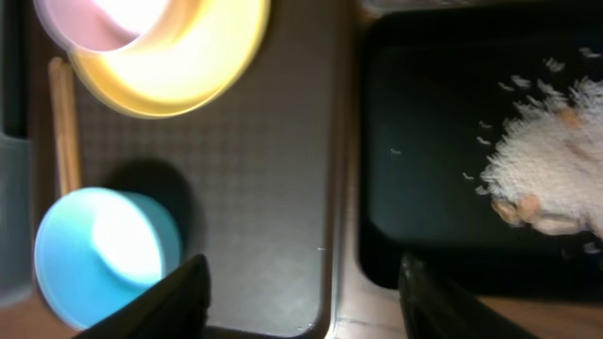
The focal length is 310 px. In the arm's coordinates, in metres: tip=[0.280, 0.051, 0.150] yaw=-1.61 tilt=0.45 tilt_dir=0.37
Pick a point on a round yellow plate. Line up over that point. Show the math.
Round yellow plate: at (155, 84)
Going straight down, the gripper lands at: (335, 207)
Offset right in the picture ≈ -0.161 m
Offset up in the picture ≈ 0.105 m
Picture right, in the arm's axes = (cos(yaw), sin(yaw)) = (cos(-1.61), sin(-1.61)) = (-0.039, -0.999)
Picture up, in the arm's axes = (-sin(yaw), cos(yaw)) = (0.999, -0.039)
Move = offset right × picture right + offset up × picture up = -0.161 × (-0.039, -0.999) + 0.105 × (0.999, -0.039) = (0.111, 0.157) m
Goal = tip + move = (0.280, 0.051) + (0.111, 0.157) = (0.391, 0.208) m
Length of the move = √(0.111² + 0.157²) = 0.192 m
Lined up already (within 0.02 m)? 0.192 ≥ 0.02, so no
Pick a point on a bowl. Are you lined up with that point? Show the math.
Bowl: at (107, 249)
Going straight down, the gripper lands at: (335, 207)
Offset right in the picture ≈ -0.219 m
Offset up in the picture ≈ -0.050 m
Picture right, in the arm's axes = (cos(yaw), sin(yaw)) = (cos(-1.61), sin(-1.61)) = (-0.039, -0.999)
Picture up, in the arm's axes = (-sin(yaw), cos(yaw)) = (0.999, -0.039)
Move = offset right × picture right + offset up × picture up = -0.219 × (-0.039, -0.999) + (-0.050) × (0.999, -0.039) = (-0.041, 0.221) m
Goal = tip + move = (0.280, 0.051) + (-0.041, 0.221) = (0.239, 0.272) m
Length of the move = √((-0.041)² + 0.221²) = 0.225 m
Lined up (within 0.02 m)? 0.225 ≥ 0.02, so no
